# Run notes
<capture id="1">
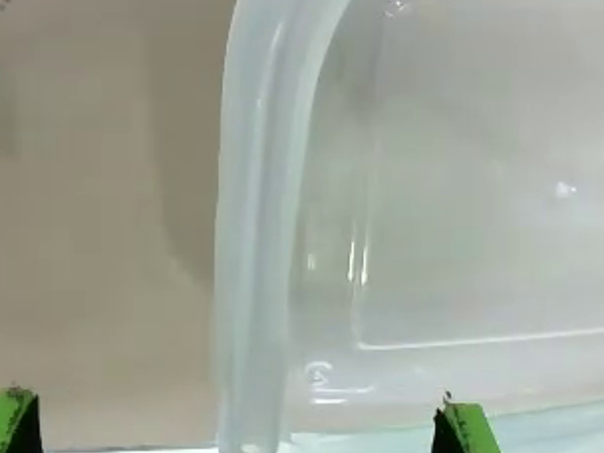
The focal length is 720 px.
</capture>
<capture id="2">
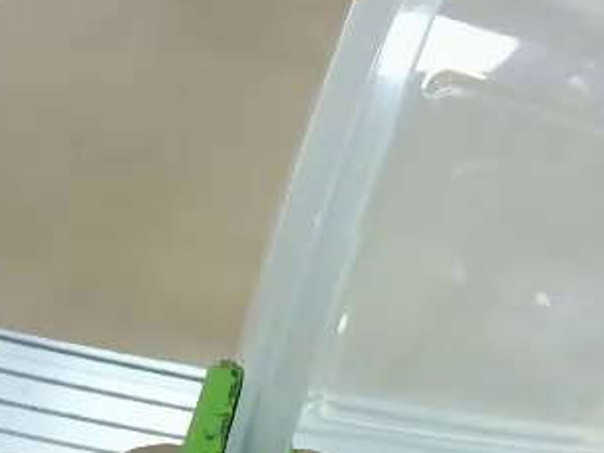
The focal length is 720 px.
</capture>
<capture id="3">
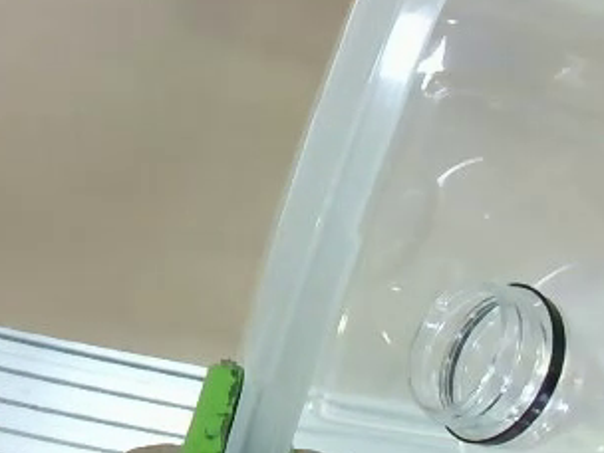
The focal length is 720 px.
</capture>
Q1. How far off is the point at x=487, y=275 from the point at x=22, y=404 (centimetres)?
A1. 37.8

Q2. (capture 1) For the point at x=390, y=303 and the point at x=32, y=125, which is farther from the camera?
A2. point at x=390, y=303

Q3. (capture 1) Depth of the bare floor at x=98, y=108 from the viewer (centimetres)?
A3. 17.0

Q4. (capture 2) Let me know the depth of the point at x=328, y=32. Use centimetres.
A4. 32.7

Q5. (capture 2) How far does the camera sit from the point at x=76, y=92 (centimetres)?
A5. 31.4

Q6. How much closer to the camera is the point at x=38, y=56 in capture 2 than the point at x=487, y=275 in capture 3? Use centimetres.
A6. 7.0

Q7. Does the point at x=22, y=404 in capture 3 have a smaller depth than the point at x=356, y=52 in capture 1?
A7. nope

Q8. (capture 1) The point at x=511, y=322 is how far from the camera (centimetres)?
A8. 22.1

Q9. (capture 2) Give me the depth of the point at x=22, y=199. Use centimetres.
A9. 32.8

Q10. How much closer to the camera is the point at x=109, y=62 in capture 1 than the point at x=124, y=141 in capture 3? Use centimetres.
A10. 16.3

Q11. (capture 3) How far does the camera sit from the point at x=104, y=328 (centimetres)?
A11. 36.4

